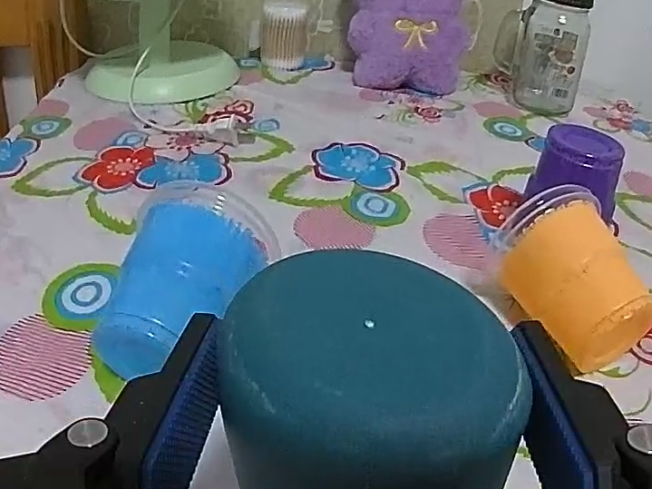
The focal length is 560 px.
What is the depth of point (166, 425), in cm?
7.9
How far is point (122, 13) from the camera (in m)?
0.630
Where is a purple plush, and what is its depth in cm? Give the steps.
Pixel: (409, 35)
Edges: (355, 3), (462, 0)
Size in pixels = sqrt((462 - 355)**2 + (3 - 0)**2) = 107 px
Actual size ~ 11.8 cm
Distance = focal length * actual size / size in pixels = 560 * 11.8 / 107 = 61.8 cm
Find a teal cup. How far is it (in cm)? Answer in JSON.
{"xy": [374, 387], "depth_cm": 8.3}
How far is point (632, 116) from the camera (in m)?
0.638
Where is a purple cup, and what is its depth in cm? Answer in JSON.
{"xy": [585, 158], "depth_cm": 31.7}
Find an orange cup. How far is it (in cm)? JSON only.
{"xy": [565, 265], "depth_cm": 25.8}
